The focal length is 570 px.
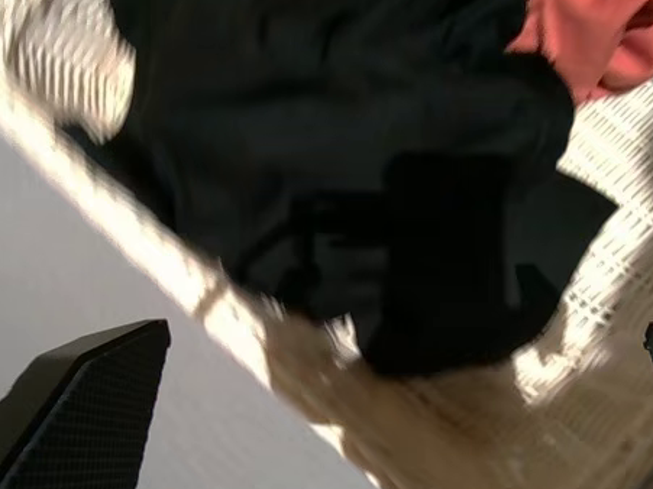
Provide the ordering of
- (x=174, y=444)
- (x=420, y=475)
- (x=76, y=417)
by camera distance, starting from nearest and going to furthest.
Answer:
1. (x=76, y=417)
2. (x=420, y=475)
3. (x=174, y=444)

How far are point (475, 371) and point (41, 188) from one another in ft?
2.080

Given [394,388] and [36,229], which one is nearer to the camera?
[394,388]

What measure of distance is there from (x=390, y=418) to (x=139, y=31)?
0.209m

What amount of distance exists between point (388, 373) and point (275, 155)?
113mm

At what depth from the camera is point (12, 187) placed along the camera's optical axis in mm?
727

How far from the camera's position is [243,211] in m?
0.242

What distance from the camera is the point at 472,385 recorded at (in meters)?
0.259

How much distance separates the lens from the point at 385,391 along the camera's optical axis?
0.829 feet

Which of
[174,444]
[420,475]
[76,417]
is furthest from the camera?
[174,444]

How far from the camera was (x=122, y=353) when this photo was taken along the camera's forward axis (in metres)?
0.092

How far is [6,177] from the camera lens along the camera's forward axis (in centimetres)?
72.9

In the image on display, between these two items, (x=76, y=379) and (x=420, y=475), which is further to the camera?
(x=420, y=475)

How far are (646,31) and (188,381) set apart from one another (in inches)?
22.47

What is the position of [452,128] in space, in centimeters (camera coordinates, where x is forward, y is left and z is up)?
(22.7, -5.0, 4.6)

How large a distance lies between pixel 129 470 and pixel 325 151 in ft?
0.514

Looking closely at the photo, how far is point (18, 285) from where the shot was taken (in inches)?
28.44

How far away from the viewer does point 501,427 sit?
24.2 centimetres

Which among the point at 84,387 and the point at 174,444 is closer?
the point at 84,387

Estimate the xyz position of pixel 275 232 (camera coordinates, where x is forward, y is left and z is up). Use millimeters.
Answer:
(243, 21, 5)

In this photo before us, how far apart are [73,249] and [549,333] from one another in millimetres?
611

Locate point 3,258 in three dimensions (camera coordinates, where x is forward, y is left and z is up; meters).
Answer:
(0.728, 0.409, -0.018)

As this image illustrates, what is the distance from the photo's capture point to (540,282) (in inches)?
9.95
